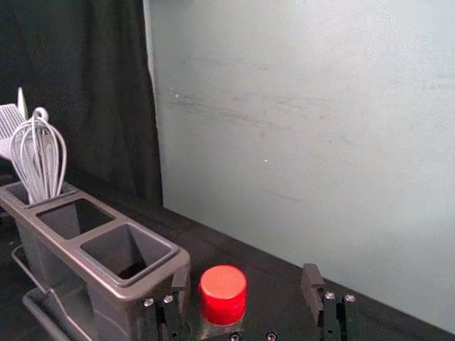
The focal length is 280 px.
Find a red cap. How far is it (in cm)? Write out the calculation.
Position in the image: (224, 294)
Opposite edges: (200, 295), (247, 295)
Span in pixels = 247 - 200 = 47 px
Actual span ≈ 2.9 cm
Distance = focal length · actual span / span in pixels = 280 · 2.9 / 47 = 17.3 cm
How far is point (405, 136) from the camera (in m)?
0.560
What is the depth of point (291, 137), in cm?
70.0
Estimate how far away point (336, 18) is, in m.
0.566
